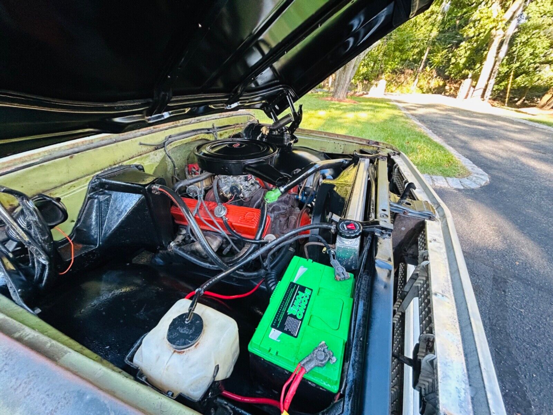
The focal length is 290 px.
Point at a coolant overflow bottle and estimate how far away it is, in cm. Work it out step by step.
Position in the image: (188, 351)
Opposite edges: (144, 374), (237, 325)
Span in pixels = √((237 − 144)² + (374 − 325)²) = 105 px
Physical span ≈ 22.8 cm
Distance from the camera = focal length × physical span ÷ span in pixels = 290 × 22.8 ÷ 105 = 63.0 cm
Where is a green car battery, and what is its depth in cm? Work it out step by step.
Position in the image: (305, 321)
Opposite edges: (289, 375), (322, 264)
Span in pixels = √((322 − 289)² + (375 − 264)²) = 116 px
Physical span ≈ 26.6 cm
Distance from the camera = focal length × physical span ÷ span in pixels = 290 × 26.6 ÷ 116 = 66.5 cm
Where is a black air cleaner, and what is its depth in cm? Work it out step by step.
Position in the image: (239, 159)
Opposite edges: (194, 151), (287, 175)
Span in pixels = √((287 − 194)² + (175 − 151)²) = 96 px
Physical span ≈ 35.0 cm
Distance from the camera = focal length × physical span ÷ span in pixels = 290 × 35.0 ÷ 96 = 105.7 cm
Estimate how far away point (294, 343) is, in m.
0.635
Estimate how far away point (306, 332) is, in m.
0.646
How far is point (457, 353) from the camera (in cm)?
56.9
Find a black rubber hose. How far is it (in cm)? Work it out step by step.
Position in the image: (263, 250)
Opposite edges: (196, 290), (333, 224)
Span in pixels = √((333 − 196)² + (290 − 224)²) = 152 px
Physical span ≈ 42.5 cm
Distance from the camera = focal length × physical span ÷ span in pixels = 290 × 42.5 ÷ 152 = 81.1 cm
